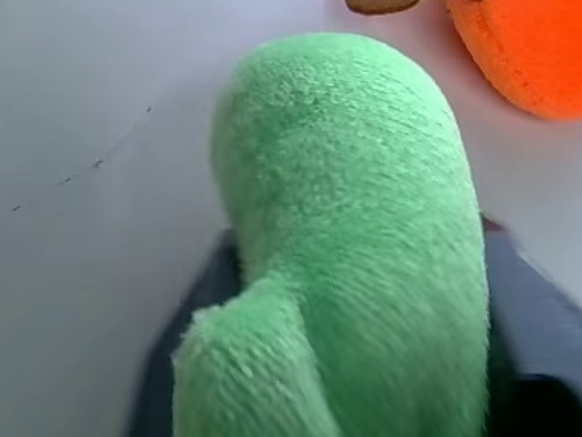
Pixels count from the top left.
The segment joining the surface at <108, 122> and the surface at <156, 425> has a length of 81 mm.
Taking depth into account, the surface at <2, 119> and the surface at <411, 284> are 96 mm apart.
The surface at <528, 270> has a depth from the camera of 75 mm.
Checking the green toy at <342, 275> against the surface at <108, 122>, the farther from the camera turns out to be the surface at <108, 122>.
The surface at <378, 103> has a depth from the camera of 80 mm.
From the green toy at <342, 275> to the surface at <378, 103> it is 27 mm.
